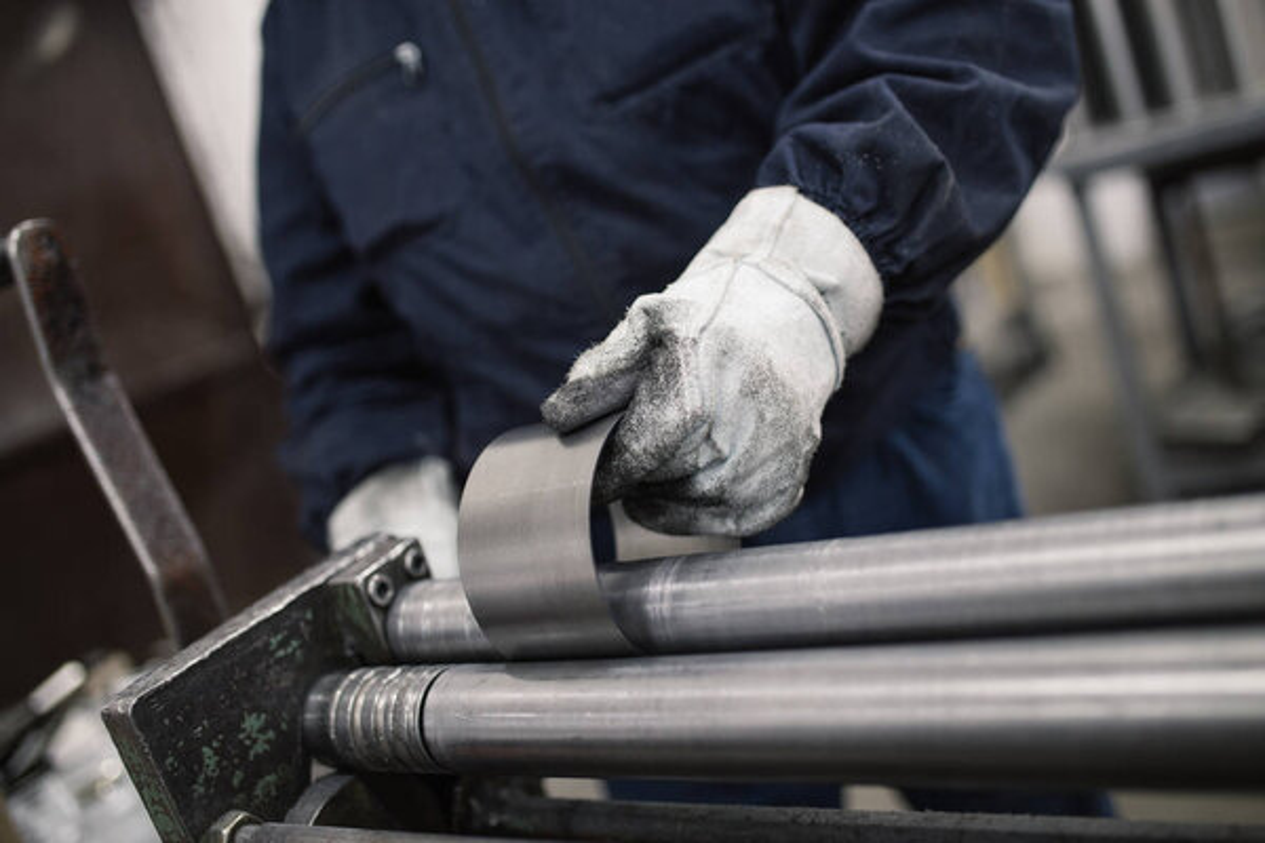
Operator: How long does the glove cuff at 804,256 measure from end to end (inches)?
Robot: ~4.6 in
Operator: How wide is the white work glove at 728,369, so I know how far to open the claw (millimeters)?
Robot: ~141 mm
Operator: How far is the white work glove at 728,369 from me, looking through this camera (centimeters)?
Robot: ~88.4 cm
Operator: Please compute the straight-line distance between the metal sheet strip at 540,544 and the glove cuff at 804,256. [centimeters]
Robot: ~28.3 cm
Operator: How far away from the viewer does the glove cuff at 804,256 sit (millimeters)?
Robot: ~951 mm
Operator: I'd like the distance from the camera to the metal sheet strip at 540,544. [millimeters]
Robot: ~805 mm
